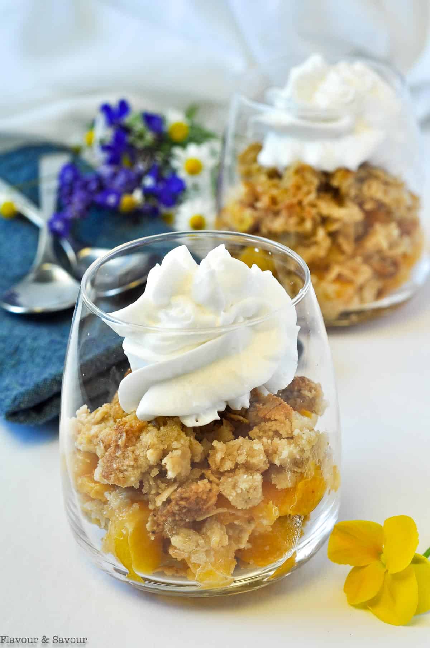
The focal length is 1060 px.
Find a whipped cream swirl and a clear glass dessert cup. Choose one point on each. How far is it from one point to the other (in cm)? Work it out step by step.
Whipped cream swirl: at (199, 342), depth ≈ 30.1 cm
Clear glass dessert cup: at (210, 467), depth ≈ 30.3 cm
Difference across the image ≈ 3.6 cm
Depth difference = 30.3 - 30.1 = 0.2 cm
Total distance = sqrt(difference across the image^2 + depth difference^2) = sqrt(3.6^2 + 0.2^2) = 3.6 cm
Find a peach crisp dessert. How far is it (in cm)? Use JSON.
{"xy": [205, 429], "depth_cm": 30.7}
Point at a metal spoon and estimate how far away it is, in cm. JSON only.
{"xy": [110, 269], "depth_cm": 36.4}
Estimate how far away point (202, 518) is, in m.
0.30
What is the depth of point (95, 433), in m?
0.32
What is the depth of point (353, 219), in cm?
45.1
